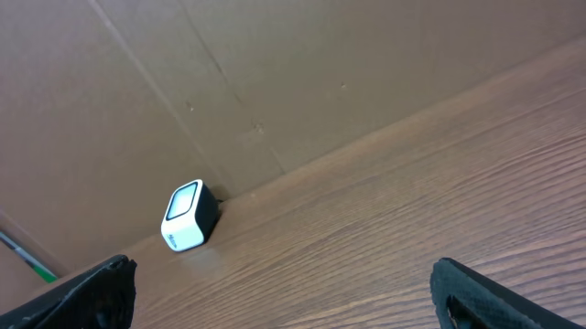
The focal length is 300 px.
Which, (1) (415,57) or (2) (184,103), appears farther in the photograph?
(2) (184,103)

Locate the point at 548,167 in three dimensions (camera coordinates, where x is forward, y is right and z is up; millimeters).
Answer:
(317, 278, -5)

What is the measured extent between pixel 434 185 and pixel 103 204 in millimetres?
772

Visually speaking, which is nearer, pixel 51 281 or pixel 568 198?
pixel 568 198

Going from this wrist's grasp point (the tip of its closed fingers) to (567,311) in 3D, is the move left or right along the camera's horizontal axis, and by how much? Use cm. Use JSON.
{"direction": "right", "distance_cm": 19.5}

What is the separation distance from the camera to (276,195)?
0.60 metres

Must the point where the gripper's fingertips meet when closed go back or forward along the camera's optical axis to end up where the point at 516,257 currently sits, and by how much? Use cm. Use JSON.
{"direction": "forward", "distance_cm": 16.1}

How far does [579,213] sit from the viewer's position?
0.26m

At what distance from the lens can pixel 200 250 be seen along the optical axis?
0.57 metres

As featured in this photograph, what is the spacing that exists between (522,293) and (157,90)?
2.097 feet

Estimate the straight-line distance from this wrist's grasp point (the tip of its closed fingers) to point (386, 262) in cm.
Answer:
25.9

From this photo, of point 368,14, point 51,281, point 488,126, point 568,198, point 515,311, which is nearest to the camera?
point 515,311

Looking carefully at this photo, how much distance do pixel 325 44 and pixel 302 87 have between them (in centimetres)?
8.9

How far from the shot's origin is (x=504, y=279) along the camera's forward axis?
9.66 inches

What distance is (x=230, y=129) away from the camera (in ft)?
2.07

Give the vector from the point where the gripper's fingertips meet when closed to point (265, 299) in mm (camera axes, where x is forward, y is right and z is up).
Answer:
(274, -31, -135)

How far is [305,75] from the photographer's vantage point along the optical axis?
1.869 feet

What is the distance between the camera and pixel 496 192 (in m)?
0.33

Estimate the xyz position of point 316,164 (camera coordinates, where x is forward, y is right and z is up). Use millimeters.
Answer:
(619, 54, -3)

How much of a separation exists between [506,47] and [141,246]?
0.90 m

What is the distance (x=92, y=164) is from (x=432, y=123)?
747mm

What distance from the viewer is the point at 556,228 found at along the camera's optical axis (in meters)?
0.26

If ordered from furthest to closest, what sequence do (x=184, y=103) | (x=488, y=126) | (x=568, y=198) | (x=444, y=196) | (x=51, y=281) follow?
(x=51, y=281) → (x=184, y=103) → (x=488, y=126) → (x=444, y=196) → (x=568, y=198)

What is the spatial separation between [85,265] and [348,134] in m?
0.86

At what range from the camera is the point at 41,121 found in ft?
2.16

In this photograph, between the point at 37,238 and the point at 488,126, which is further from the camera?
the point at 37,238

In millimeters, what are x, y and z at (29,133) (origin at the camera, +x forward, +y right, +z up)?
(678, -601, 68)
